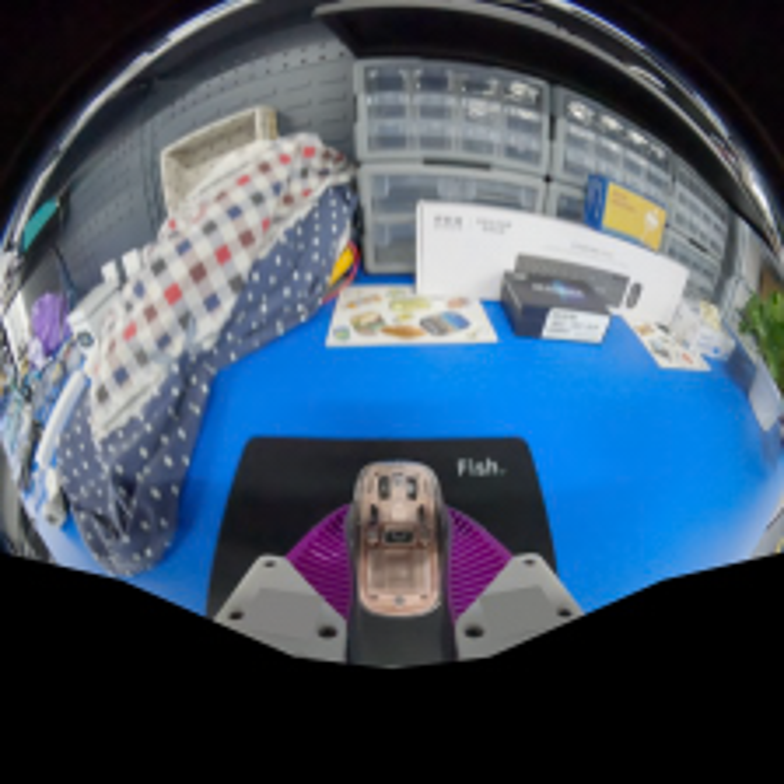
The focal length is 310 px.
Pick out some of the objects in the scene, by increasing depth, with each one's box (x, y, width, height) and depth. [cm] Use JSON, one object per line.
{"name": "black mouse pad", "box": [206, 438, 350, 178], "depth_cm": 23.3}
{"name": "checkered cloth", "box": [88, 133, 266, 308], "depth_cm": 26.5}
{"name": "small black box", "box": [500, 273, 109, 70], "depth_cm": 33.6}
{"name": "clear plastic drawer cabinet", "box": [546, 182, 42, 42], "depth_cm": 35.2}
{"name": "white product box", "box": [416, 203, 274, 123], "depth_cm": 38.2}
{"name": "clear plastic drawer cabinet", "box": [360, 164, 186, 109], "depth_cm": 38.3}
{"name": "sticker sheet", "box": [326, 287, 171, 59], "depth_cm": 40.8}

